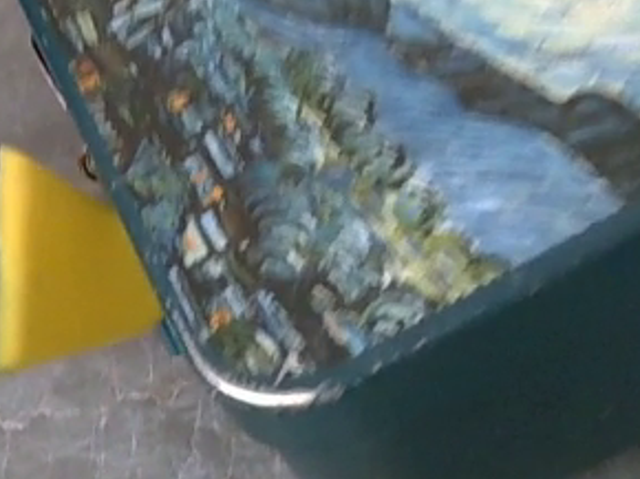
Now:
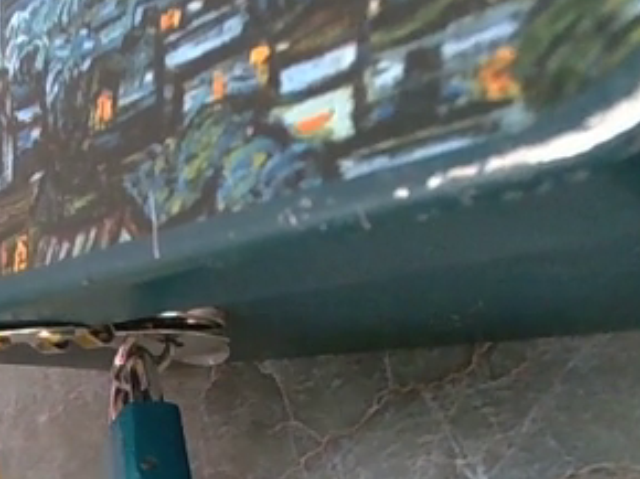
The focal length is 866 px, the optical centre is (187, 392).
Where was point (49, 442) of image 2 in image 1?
hidden
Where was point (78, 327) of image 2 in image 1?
moved
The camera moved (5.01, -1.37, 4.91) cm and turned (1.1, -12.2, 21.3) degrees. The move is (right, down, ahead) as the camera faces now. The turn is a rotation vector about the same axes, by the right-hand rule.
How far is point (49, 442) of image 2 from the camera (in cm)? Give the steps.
Same point in image 1: hidden, so can't triangulate
Depth ≈ 22.6 cm
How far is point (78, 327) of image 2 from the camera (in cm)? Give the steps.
Same point in image 1: it moved, so can't triangulate
Depth ≈ 10.1 cm
